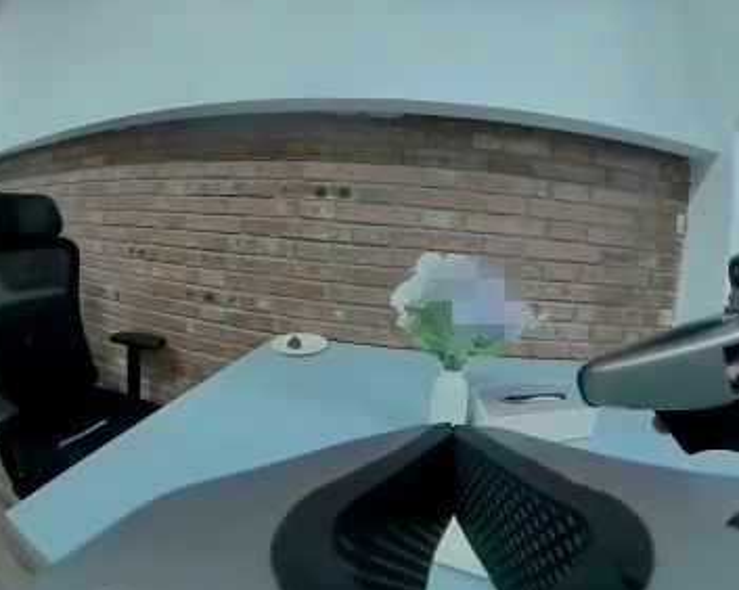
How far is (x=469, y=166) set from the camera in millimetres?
775

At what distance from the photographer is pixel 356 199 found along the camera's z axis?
87.0 centimetres

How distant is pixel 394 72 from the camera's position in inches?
25.85

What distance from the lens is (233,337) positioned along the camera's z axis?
104.8cm

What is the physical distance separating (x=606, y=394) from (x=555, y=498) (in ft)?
0.36

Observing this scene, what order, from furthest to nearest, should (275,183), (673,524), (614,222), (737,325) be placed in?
1. (275,183)
2. (614,222)
3. (737,325)
4. (673,524)

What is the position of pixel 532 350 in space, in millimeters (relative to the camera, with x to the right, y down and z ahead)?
(461, 170, 819)

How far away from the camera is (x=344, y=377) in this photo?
0.73 m

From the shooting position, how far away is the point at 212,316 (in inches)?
41.64

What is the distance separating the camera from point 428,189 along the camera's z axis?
2.677 feet

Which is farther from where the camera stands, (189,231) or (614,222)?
(189,231)

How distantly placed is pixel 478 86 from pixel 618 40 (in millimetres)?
427

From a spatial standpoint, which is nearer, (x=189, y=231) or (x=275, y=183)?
(x=275, y=183)

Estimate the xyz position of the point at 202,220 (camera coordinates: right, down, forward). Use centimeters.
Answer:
(-55.5, -23.1, 101.0)

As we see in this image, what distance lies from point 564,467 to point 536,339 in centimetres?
86.6

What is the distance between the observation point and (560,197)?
72.7 centimetres

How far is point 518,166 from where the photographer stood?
0.74 meters

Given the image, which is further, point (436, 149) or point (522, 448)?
point (436, 149)

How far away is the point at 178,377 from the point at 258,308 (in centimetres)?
47.7

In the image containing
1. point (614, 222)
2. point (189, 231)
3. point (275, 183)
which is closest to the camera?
point (614, 222)

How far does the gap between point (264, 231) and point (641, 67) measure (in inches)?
45.85

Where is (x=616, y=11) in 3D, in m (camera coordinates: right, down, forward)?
(0.606, -0.767, 0.471)

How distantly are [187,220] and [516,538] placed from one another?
3.938 feet
